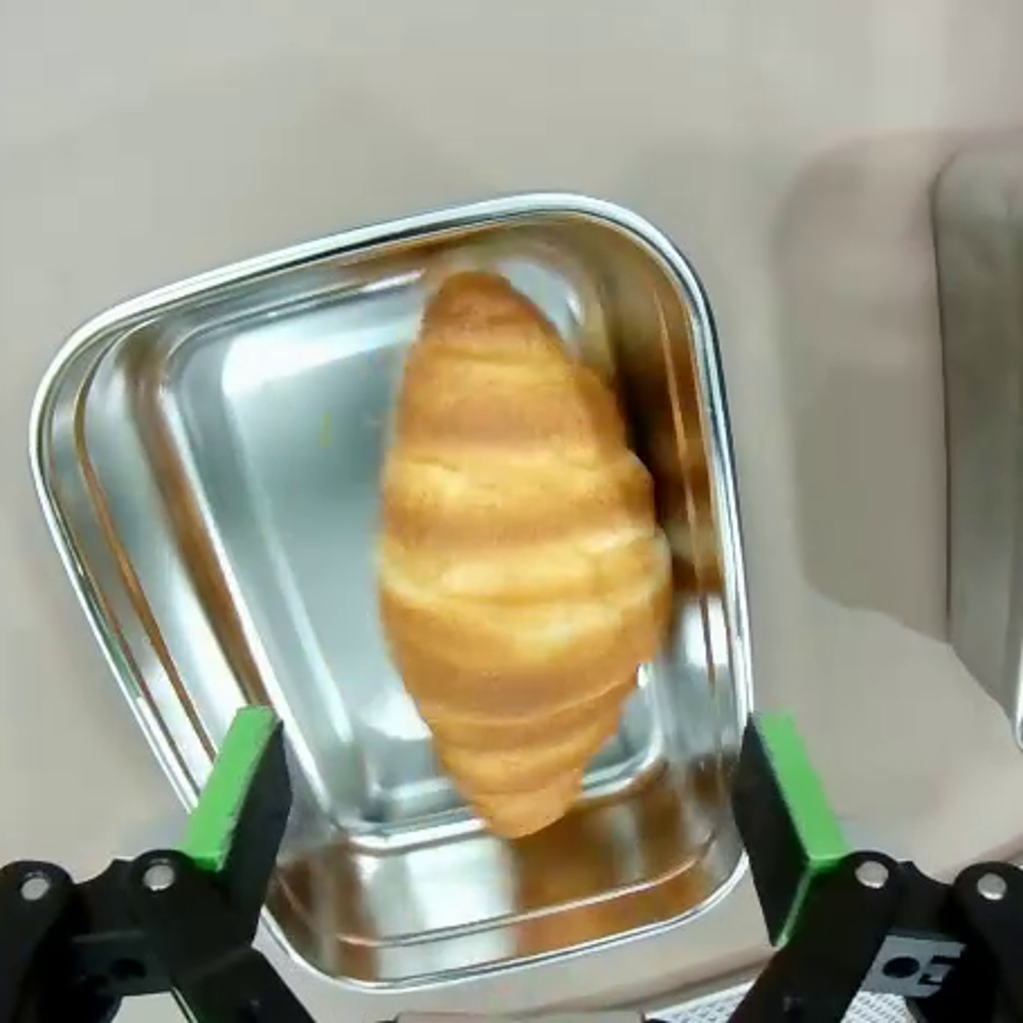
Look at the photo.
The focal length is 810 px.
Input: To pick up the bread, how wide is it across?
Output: Approximately 0.063 m
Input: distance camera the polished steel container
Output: Approximately 0.150 m
